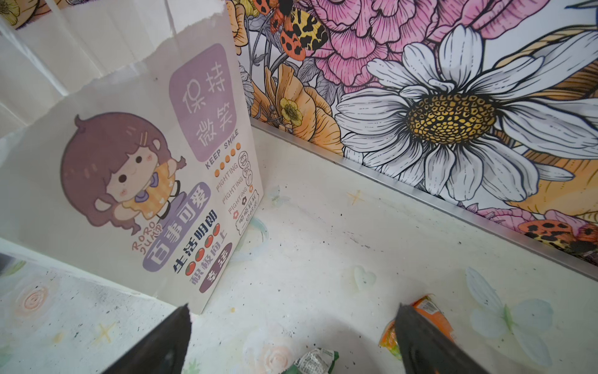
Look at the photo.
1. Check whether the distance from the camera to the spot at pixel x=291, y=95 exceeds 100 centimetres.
no
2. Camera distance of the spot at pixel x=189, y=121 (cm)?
approximately 18.5 centimetres
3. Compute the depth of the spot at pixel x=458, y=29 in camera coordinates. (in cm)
approximately 23.5 centimetres
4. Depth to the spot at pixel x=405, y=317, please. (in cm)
approximately 8.3 centimetres
